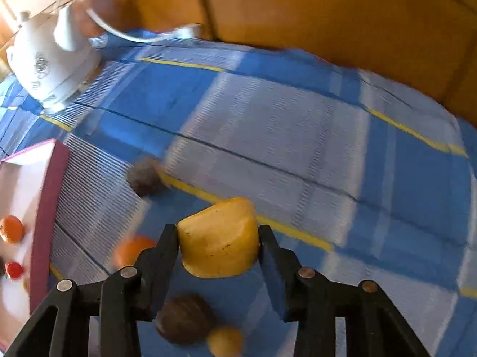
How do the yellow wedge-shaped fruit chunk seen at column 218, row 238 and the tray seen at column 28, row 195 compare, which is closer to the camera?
The yellow wedge-shaped fruit chunk.
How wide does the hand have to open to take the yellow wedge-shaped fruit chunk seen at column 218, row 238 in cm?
3.8 cm.
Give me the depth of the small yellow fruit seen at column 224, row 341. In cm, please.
12.2 cm.
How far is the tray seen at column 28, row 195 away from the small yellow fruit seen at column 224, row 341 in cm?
31.8 cm.
